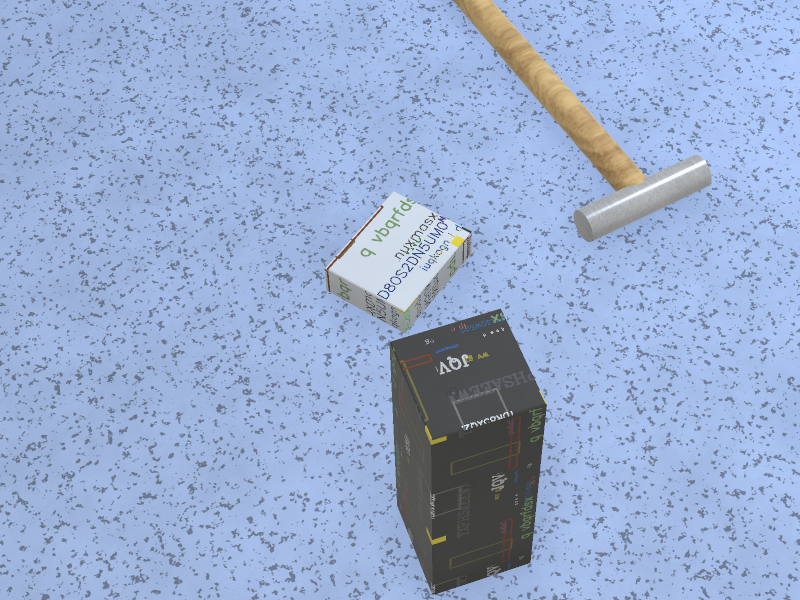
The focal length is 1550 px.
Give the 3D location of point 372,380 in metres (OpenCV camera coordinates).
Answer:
(-0.020, 0.058, 1.117)

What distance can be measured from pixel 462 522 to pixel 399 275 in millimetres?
246

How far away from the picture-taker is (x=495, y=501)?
941mm

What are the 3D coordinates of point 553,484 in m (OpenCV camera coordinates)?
(0.105, 0.127, 1.063)

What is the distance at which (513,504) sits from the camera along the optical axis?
0.952 metres

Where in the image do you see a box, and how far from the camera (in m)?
(466, 448), 0.877 m

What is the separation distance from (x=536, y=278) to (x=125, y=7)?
0.456 meters

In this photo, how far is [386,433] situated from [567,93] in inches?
13.20

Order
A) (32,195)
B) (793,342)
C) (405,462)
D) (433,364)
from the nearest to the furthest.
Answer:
(433,364), (405,462), (793,342), (32,195)

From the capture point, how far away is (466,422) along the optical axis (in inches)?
33.95

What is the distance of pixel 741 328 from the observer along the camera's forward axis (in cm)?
113.7

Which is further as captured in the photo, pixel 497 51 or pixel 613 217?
pixel 497 51

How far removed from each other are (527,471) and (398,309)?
0.231 metres

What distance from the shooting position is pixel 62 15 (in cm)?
134.7

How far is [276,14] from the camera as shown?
134.2cm

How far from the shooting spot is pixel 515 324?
45.00 inches

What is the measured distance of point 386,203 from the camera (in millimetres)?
1176

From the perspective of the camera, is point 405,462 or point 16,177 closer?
point 405,462
